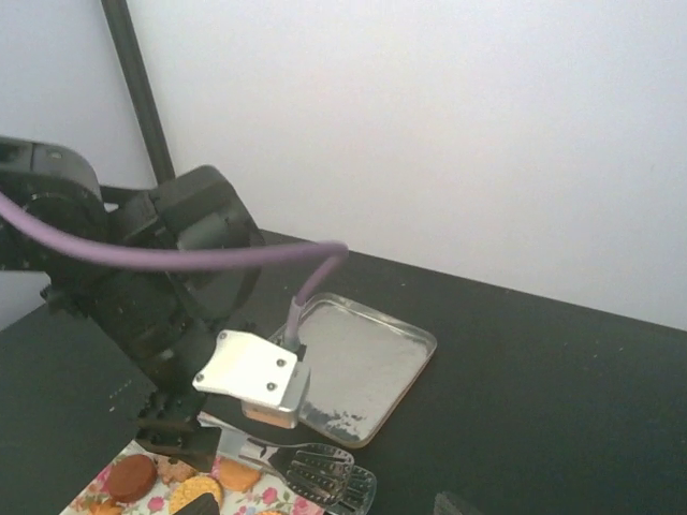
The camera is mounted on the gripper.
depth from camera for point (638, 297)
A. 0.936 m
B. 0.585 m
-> B. 0.585 m
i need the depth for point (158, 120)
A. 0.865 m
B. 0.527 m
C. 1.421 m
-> A. 0.865 m
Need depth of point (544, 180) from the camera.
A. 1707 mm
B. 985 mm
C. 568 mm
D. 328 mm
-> C. 568 mm
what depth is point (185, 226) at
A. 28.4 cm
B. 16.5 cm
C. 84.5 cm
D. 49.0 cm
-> A. 28.4 cm
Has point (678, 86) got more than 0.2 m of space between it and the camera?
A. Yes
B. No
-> A. Yes
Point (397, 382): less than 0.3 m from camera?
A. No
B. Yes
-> A. No
